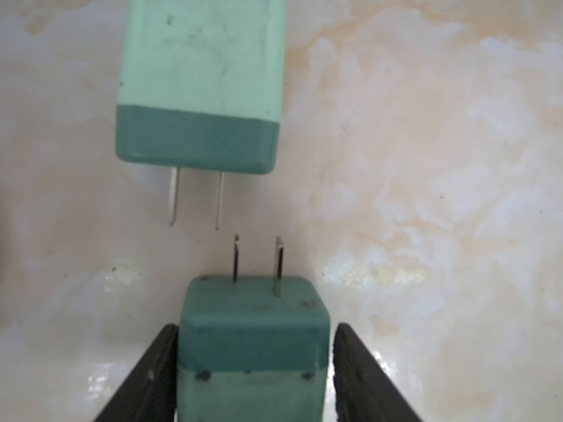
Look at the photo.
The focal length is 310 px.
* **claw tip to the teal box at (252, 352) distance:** 17mm.
